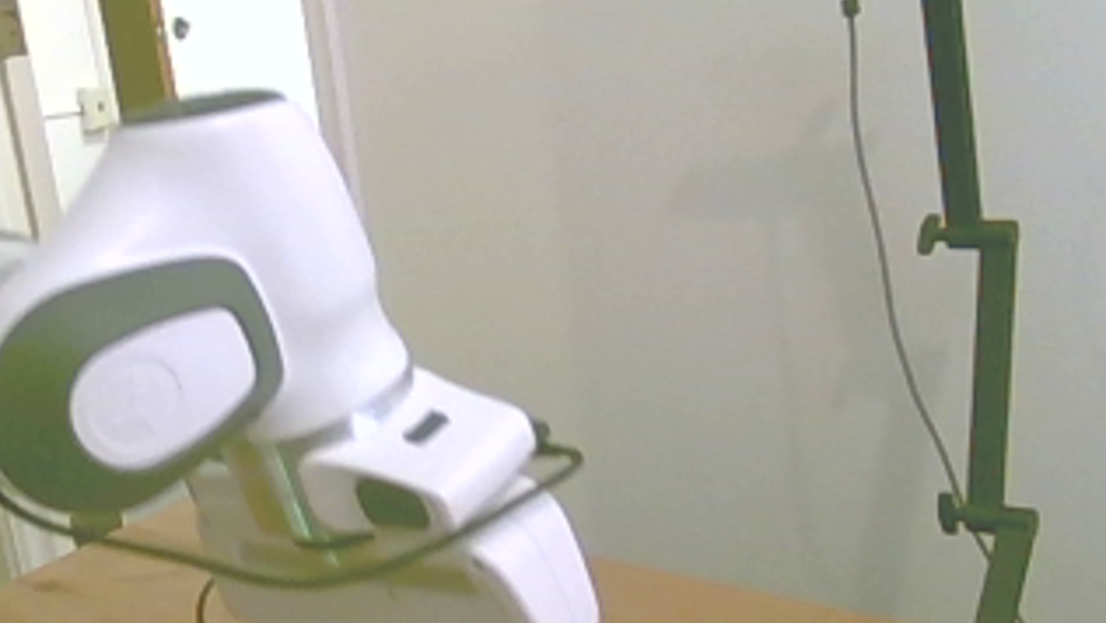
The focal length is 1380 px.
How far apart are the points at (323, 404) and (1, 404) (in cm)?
12.6
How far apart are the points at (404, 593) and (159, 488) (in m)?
0.136
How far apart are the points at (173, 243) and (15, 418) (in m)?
0.083
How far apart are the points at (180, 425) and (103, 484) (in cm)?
3.3
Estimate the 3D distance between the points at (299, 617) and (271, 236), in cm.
20.8
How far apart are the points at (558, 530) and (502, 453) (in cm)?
4.0
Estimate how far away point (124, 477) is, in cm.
47.5
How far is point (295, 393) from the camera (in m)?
0.532
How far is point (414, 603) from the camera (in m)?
0.579
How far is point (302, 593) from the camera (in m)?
0.624
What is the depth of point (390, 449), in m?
0.540
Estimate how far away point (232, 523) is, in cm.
63.0
